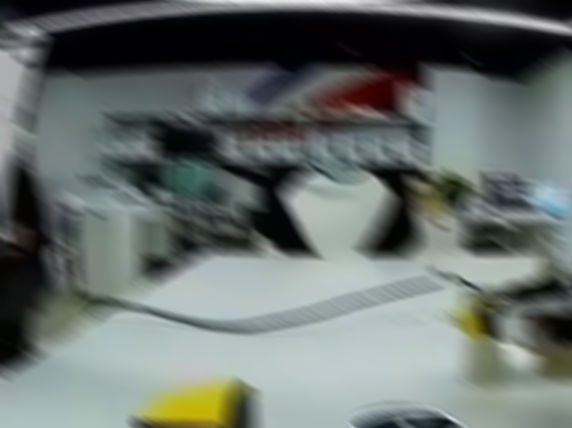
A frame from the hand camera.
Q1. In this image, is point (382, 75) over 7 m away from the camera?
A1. nope

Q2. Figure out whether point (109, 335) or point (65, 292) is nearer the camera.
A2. Pretty sure it's point (109, 335).

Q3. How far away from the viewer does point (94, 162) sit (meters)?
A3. Maybe 5.50 m.

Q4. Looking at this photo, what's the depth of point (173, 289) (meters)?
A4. The depth is 0.78 m.

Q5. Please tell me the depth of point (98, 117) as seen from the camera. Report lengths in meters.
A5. Maybe 5.53 m.

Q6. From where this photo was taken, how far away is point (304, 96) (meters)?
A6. Its depth is about 5.40 m.

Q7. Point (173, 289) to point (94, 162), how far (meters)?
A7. It comes to 5.35 m.

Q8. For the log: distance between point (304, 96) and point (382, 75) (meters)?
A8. Roughly 1.02 m in a straight line.

